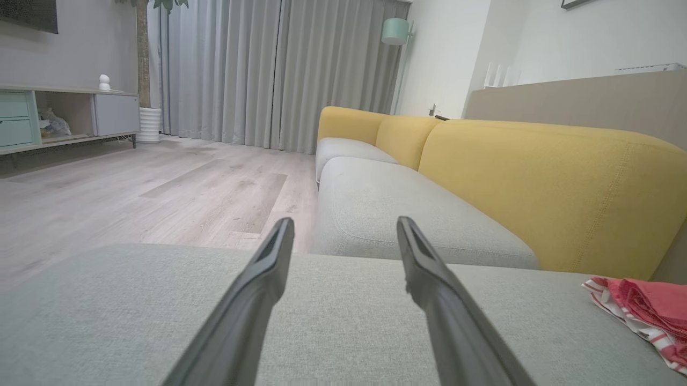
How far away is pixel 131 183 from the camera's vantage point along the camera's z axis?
1.571 m

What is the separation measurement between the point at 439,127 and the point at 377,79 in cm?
226.3

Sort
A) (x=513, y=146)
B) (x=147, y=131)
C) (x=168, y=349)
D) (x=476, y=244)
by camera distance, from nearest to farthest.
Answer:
1. (x=168, y=349)
2. (x=476, y=244)
3. (x=513, y=146)
4. (x=147, y=131)

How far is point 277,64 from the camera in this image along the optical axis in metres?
3.240

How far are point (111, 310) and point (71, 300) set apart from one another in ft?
0.173

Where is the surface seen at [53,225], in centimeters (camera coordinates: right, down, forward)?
(-116.9, 8.9, 100.2)

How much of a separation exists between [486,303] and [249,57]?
145.16 inches

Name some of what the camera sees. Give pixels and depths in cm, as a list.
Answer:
- mint-shaded floor lamp (396, 31): 276.3 cm

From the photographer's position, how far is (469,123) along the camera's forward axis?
4.136ft

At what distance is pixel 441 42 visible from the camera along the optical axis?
7.271ft

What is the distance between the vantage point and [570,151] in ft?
2.269

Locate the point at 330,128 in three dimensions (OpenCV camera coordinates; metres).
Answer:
(-0.136, -0.800, 2.785)

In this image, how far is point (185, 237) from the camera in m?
1.089

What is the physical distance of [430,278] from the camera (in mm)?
77

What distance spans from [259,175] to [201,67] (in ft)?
6.555

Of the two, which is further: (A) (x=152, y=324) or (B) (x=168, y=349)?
(A) (x=152, y=324)

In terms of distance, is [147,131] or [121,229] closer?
[121,229]

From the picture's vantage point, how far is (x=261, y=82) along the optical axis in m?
3.287
